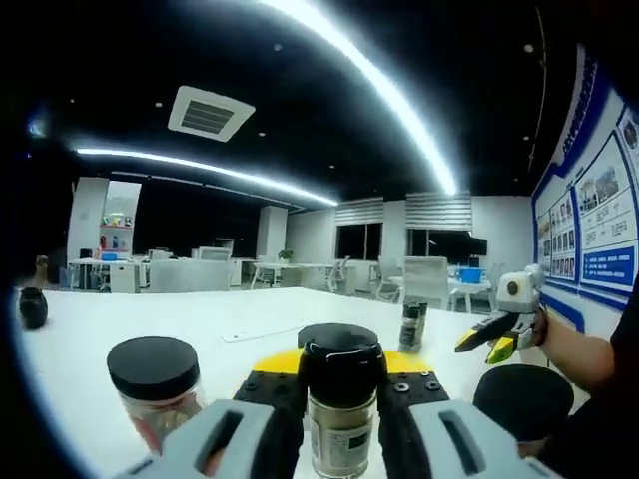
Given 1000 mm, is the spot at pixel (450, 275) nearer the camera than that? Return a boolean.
False
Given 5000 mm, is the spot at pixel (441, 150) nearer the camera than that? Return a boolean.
True
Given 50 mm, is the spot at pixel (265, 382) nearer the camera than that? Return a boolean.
False
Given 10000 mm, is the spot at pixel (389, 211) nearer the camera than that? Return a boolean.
True
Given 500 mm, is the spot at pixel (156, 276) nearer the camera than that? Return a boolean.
False
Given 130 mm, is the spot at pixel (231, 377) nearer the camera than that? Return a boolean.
False
